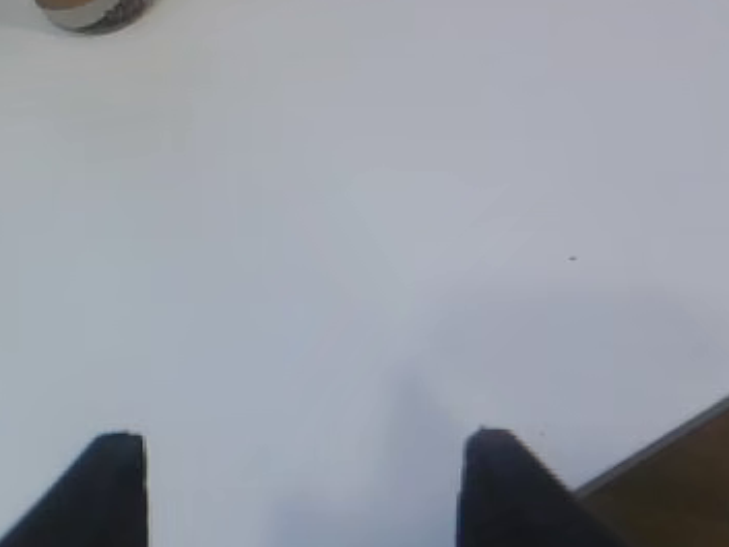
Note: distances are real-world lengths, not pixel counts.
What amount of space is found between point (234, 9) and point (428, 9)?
87 millimetres

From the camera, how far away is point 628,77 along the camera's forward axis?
43.1cm

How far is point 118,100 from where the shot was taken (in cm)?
42.4

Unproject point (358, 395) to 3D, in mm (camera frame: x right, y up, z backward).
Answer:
(-2, -42, -356)

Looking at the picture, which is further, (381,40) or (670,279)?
(381,40)

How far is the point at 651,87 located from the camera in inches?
16.86

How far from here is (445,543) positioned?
331mm

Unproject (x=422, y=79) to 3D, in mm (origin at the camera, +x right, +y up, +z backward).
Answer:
(24, 82, -430)

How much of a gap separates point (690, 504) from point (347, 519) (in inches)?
33.81

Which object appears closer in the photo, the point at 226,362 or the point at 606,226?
the point at 226,362

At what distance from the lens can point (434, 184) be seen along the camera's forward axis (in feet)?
1.320

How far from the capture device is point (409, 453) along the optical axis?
13.62 inches

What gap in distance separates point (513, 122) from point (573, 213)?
4.8 cm

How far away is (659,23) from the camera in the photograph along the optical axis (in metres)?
0.447

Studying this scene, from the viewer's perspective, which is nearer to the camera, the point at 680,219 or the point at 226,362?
the point at 226,362

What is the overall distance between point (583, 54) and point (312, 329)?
0.567 feet

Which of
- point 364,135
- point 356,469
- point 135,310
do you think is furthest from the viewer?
point 364,135

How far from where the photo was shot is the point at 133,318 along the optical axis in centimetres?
37.0

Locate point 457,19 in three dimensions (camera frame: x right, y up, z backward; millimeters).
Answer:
(41, 112, -448)

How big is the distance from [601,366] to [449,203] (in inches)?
3.33

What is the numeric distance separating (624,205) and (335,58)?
0.444ft

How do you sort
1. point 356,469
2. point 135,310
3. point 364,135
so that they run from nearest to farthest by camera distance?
point 356,469 < point 135,310 < point 364,135

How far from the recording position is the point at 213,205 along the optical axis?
0.396 meters
